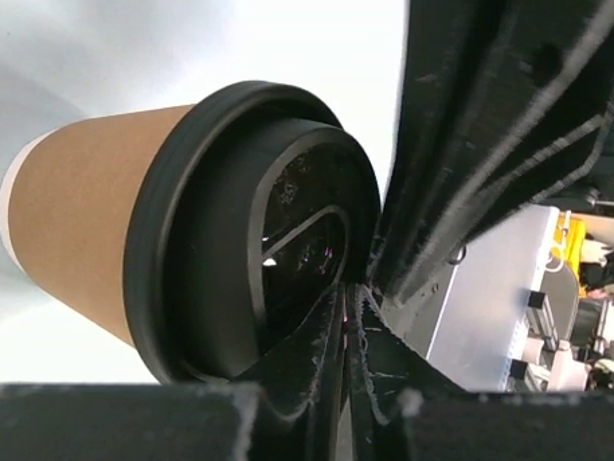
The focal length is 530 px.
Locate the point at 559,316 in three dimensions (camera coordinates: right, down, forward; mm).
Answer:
(629, 214, 1258)

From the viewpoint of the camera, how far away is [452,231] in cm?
15.1

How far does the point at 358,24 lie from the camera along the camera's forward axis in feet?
1.078

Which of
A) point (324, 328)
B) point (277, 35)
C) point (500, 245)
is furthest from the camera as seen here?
point (500, 245)

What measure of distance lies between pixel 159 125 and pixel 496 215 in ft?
0.336

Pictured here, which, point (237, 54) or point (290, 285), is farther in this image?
point (237, 54)

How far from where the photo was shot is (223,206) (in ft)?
0.374

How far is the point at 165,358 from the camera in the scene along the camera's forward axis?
0.122 metres

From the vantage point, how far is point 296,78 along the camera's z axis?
0.289 metres

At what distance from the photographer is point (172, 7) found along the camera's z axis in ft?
0.719

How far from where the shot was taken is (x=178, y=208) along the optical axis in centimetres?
11.7

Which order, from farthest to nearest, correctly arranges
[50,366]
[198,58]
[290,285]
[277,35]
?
[277,35], [198,58], [50,366], [290,285]

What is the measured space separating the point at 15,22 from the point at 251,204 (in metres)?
0.118

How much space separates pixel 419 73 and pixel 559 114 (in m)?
0.044

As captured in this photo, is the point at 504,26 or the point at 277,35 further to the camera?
the point at 277,35

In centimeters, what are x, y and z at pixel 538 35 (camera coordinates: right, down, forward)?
(4.8, -4.1, 10.6)

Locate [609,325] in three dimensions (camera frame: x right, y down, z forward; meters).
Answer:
(1.483, 0.469, 2.454)

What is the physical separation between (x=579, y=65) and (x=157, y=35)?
6.52 inches

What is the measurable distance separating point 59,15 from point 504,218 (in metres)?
0.163

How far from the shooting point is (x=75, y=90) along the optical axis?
0.192 metres

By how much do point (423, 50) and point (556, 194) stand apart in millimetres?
327

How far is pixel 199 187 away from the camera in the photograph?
0.387ft

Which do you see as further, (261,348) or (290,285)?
(290,285)
